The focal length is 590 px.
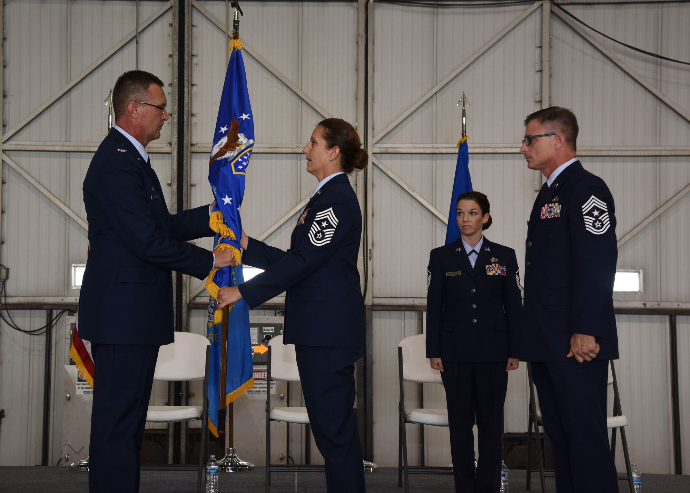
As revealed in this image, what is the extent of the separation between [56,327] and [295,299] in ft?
13.1

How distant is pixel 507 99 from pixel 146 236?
4.36 metres

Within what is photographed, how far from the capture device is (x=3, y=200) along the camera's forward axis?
18.5ft

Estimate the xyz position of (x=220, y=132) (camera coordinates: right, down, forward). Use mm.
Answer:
(-828, -756, 3908)

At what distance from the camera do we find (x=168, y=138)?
18.5ft

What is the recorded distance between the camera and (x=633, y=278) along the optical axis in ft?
18.2

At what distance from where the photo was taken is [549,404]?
238 cm

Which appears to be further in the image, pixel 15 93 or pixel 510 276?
pixel 15 93

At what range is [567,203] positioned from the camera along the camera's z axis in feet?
7.66

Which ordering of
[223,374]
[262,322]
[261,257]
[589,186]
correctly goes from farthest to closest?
[262,322] > [223,374] > [261,257] > [589,186]

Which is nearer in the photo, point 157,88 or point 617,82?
point 157,88

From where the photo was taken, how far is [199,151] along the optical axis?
5.67 meters

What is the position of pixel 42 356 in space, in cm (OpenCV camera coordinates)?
(-285, 103, 554)

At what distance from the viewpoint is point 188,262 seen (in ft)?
8.29

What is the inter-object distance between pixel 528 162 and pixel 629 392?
3852 mm

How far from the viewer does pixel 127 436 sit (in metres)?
2.26

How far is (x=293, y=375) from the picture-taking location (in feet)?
13.3

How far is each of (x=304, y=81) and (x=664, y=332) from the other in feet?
13.7

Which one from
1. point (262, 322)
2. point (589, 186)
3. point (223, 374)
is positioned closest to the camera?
point (589, 186)

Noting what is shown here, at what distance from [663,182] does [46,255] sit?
5943 mm

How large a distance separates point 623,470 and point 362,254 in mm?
3096

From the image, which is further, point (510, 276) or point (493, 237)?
point (493, 237)

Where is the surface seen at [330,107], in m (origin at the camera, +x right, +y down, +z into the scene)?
(-0.14, -1.35, 5.73)
